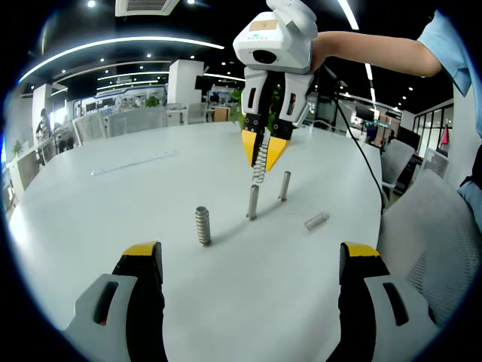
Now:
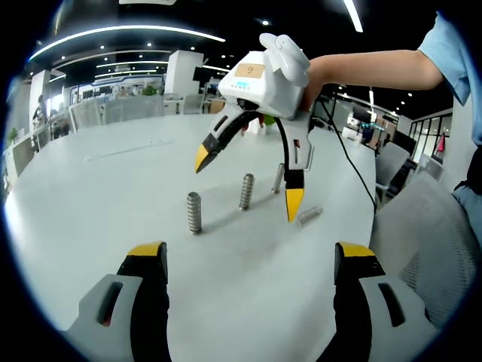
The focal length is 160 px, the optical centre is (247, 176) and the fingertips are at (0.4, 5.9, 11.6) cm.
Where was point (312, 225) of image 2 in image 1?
[320, 231]
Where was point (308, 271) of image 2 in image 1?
[314, 277]
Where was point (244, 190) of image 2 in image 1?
[251, 200]
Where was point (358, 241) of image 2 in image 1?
[363, 242]
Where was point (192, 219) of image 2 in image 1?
[201, 232]
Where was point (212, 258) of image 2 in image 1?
[221, 268]
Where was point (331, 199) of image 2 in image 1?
[337, 203]
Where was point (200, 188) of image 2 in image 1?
[208, 201]
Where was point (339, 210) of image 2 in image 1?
[345, 213]
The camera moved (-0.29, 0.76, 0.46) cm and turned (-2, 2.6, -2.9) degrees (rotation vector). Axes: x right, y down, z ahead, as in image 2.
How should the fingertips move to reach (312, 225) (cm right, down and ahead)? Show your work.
Match in image 1: (320, 231)
Lens distortion: too large to triangulate
Depth by eye ≈ 22.9 cm
Right of the camera ≈ 10.3 cm
Down from the camera ≈ 7.8 cm
Offset = (right, down, depth) - fingertips = (10.3, 7.8, 22.9) - (0.4, 5.9, 11.6) = (9.9, 1.9, 11.3) cm
Is that point where the fingertips would close? no
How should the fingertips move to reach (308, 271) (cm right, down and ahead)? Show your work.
Match in image 1: (314, 277)
Lens distortion: too large to triangulate
Depth by eye ≈ 15.3 cm
Right of the camera ≈ 7.1 cm
Down from the camera ≈ 11.2 cm
Offset = (right, down, depth) - fingertips = (7.1, 11.2, 15.3) - (0.4, 5.9, 11.6) = (6.7, 5.3, 3.7) cm
Is that point where the fingertips would close? no
